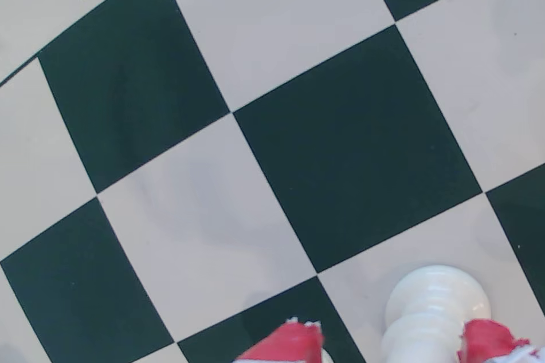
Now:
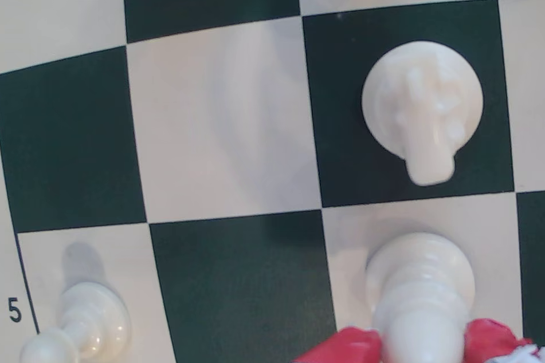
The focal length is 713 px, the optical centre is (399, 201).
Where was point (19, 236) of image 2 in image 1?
out of view
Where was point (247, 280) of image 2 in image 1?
out of view
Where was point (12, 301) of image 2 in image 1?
out of view
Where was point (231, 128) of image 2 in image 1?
out of view
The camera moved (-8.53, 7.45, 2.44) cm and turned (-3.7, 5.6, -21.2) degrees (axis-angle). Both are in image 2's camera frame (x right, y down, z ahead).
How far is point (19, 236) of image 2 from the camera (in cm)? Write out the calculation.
Same point in image 1: out of view, so can't triangulate
Estimated depth ≈ 14.2 cm
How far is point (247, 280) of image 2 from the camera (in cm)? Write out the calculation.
Same point in image 1: out of view, so can't triangulate
Estimated depth ≈ 14.1 cm
